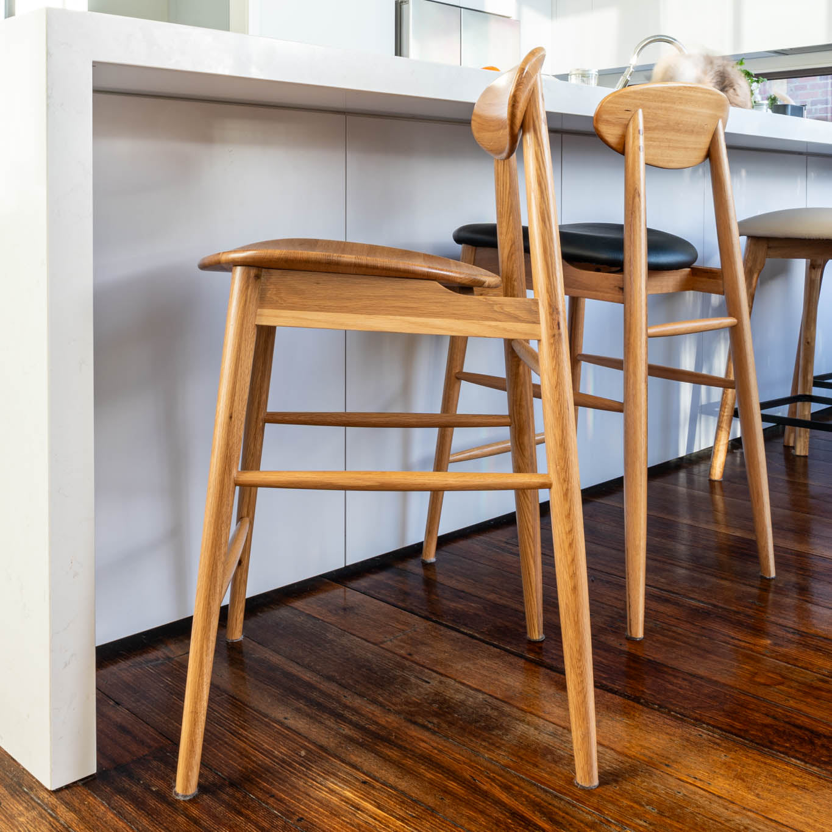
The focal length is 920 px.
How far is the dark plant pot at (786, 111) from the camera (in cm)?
257.6
